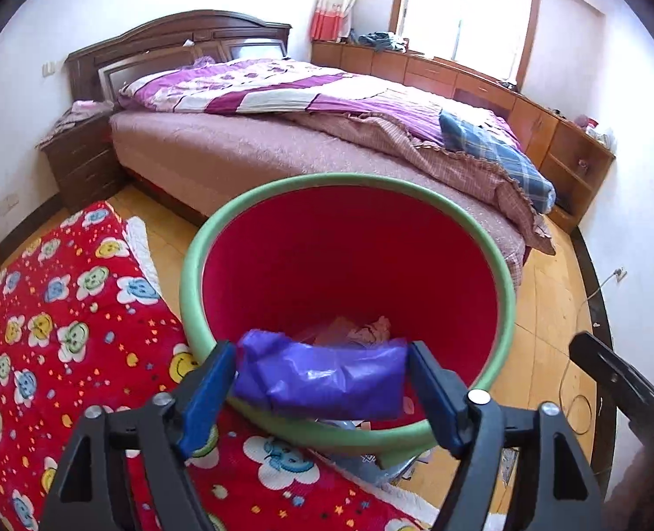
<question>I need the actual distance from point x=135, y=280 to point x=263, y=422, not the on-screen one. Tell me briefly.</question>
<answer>About 15.1 centimetres.</answer>
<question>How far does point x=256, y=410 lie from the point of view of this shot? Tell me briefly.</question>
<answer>Around 11.3 centimetres.</answer>
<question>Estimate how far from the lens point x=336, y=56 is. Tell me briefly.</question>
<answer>237.5 centimetres.</answer>
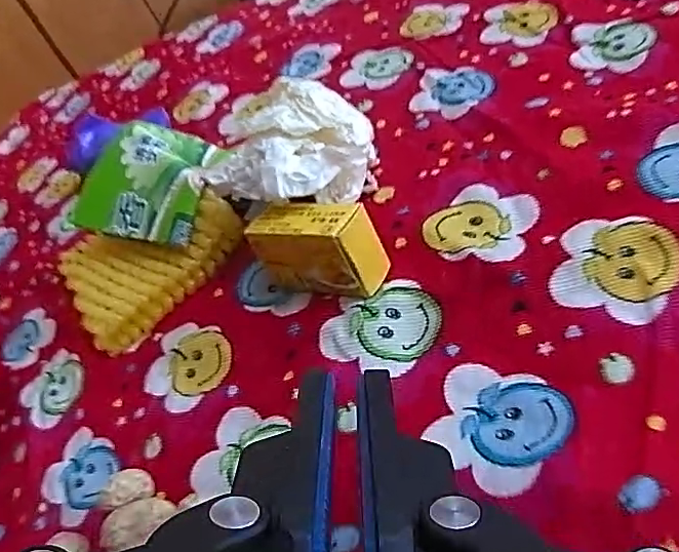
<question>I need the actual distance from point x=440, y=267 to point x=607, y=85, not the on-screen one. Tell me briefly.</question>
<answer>About 10.2 centimetres.</answer>
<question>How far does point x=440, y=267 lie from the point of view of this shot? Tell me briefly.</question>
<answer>Around 19.9 centimetres.</answer>
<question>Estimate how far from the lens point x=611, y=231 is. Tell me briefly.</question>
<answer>17.5 centimetres.</answer>
